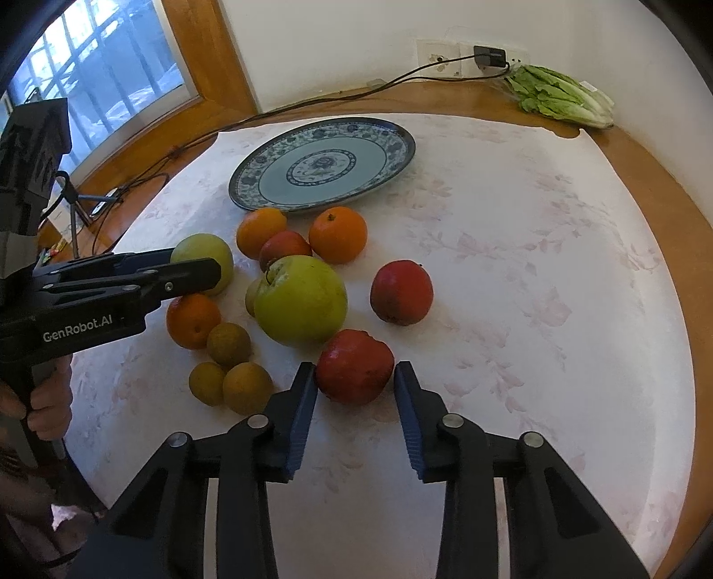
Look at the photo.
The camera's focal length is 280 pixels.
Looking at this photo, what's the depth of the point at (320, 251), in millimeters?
approx. 161 mm
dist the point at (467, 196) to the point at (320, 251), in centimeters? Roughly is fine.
approx. 12 cm
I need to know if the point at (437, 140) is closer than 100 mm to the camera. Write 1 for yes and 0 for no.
0
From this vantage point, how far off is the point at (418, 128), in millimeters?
approx. 267 mm
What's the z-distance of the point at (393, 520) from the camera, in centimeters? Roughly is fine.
approx. 9 cm
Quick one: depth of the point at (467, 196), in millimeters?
approx. 191 mm
